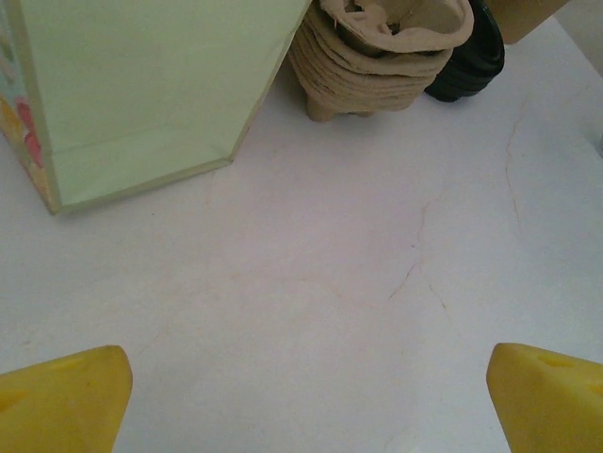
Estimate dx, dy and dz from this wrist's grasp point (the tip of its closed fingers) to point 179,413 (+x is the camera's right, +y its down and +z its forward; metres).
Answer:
(-0.064, 0.061, 0.094)

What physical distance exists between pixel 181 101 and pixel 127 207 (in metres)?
0.075

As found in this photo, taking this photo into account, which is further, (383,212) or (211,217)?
(383,212)

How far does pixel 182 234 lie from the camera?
0.732ft

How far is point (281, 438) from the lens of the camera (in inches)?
7.81

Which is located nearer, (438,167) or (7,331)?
(7,331)

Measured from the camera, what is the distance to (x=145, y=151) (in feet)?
0.668

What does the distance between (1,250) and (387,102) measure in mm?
246

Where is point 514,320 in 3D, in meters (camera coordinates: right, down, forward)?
(0.165, 0.073, 0.285)

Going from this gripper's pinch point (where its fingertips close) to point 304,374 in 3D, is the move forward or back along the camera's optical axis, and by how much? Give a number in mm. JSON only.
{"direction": "forward", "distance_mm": 122}

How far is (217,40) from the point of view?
16.0 centimetres

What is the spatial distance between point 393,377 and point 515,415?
16.0cm

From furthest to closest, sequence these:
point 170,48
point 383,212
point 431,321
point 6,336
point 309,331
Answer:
point 383,212 > point 431,321 > point 309,331 > point 6,336 > point 170,48

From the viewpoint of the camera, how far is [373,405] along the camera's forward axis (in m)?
0.222

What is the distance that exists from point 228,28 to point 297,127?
0.430ft

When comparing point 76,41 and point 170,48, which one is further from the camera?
point 170,48

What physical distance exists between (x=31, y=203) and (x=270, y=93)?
17.7 cm

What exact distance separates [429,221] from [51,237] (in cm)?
25.5

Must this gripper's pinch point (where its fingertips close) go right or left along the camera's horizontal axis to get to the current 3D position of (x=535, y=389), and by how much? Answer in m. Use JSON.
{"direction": "right", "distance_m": 0.047}

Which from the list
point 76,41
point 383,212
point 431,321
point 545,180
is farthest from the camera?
point 545,180

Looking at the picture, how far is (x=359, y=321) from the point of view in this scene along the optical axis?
9.47 inches

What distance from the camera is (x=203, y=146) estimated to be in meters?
0.229

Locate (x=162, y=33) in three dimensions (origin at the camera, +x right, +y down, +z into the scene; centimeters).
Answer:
(-5.5, -7.6, 14.5)

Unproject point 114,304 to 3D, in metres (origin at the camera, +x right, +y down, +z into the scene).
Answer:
(-0.100, 0.042, 0.196)

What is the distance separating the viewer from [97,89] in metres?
0.152

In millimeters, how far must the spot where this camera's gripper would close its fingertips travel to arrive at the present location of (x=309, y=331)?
136

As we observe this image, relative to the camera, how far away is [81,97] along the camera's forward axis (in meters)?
0.151
